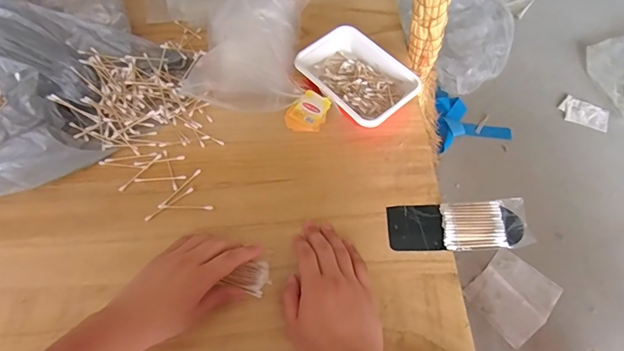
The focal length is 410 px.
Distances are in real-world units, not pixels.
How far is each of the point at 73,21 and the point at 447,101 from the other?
92.0 centimetres

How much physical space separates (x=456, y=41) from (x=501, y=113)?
28.5 cm

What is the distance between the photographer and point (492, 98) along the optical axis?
45.64 inches

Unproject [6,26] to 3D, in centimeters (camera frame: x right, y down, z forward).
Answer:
(-42.7, -20.8, 57.5)

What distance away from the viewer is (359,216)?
0.526 m

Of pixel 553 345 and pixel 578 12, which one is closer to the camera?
pixel 553 345

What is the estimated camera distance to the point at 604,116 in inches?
43.19

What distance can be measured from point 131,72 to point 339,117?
0.329m

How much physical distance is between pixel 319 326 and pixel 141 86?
442 mm

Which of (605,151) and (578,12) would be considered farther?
(578,12)

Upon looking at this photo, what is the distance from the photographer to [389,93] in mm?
596

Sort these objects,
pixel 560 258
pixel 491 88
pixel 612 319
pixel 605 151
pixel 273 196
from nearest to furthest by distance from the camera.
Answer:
pixel 273 196 < pixel 612 319 < pixel 560 258 < pixel 605 151 < pixel 491 88

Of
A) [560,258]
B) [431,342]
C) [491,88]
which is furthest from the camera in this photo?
[491,88]

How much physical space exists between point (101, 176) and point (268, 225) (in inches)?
9.62

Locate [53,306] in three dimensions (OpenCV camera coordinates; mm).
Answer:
(-308, 155, 490)

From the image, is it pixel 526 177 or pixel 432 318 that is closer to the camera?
pixel 432 318

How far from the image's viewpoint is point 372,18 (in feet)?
2.251

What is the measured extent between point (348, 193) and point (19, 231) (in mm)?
437

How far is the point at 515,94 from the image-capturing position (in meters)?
1.160

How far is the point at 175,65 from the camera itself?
0.640 metres

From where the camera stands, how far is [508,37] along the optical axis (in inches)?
48.92

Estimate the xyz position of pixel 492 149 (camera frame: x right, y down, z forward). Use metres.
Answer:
(0.478, -0.069, 1.089)

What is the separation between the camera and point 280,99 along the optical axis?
0.602 m
